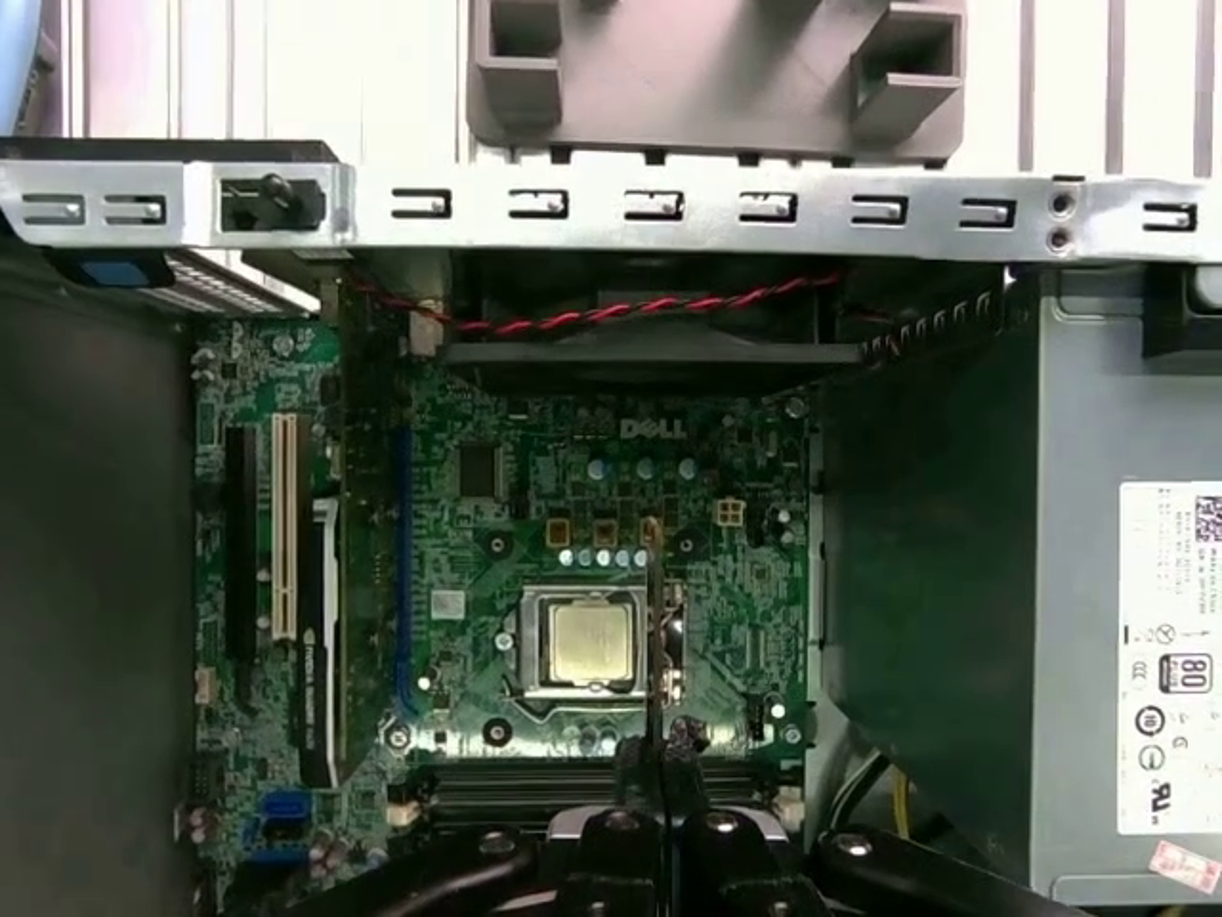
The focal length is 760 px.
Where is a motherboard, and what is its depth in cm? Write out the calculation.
Pixel: (426, 549)
Opposite edges: (197, 597), (810, 606)
Size in pixels = sqrt((810 - 197)**2 + (606 - 597)**2) = 613 px
Physical size ~ 24.4 cm
Depth = focal length * physical size / size in pixels = 760 * 24.4 / 613 = 30.3 cm
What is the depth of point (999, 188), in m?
0.15
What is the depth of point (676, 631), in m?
0.30
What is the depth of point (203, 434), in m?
0.30
